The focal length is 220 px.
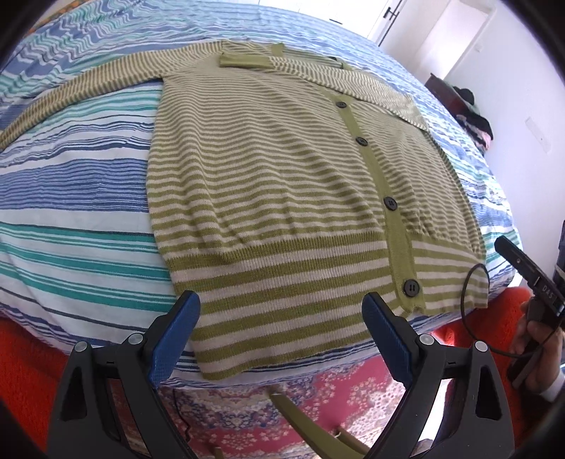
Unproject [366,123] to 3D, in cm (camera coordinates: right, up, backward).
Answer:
(12.1, 15.4, -26.1)

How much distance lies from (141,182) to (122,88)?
0.205m

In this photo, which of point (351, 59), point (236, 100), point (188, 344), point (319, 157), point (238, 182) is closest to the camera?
point (188, 344)

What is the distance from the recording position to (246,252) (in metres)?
0.132

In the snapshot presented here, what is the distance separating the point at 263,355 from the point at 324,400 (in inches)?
22.99

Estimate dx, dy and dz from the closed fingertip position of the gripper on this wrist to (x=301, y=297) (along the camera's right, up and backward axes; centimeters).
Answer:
(1.3, -0.5, -0.2)

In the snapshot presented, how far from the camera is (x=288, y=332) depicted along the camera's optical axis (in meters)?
0.124

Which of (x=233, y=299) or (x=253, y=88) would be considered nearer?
(x=233, y=299)

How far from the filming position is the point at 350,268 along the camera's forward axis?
14.7 cm

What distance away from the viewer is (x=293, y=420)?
322 millimetres

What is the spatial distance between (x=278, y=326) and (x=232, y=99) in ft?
0.748

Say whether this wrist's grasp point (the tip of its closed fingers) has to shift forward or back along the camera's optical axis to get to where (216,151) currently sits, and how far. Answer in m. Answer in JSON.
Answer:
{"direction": "forward", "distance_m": 0.032}

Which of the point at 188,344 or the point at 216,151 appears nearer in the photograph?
the point at 188,344

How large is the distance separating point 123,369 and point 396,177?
0.253m

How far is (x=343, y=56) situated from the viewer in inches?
16.88

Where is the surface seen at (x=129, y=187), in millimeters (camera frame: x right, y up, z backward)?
(-110, 33, -130)

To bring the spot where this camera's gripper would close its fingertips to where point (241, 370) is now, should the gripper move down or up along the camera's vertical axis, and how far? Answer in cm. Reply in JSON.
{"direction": "down", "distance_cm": 5.0}

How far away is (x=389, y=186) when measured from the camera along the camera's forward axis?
19.5 cm

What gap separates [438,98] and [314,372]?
2211 mm

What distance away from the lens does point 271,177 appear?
6.30 inches

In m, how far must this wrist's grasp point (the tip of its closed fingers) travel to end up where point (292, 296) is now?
0.009

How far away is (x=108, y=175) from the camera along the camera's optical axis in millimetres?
129

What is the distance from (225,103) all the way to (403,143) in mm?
246

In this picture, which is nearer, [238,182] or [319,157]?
[238,182]

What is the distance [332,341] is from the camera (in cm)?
12.8

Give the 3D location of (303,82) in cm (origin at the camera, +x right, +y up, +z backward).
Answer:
(3.6, 23.0, -27.5)

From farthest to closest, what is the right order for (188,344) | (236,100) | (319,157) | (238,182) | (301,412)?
(301,412) > (236,100) > (319,157) > (238,182) > (188,344)
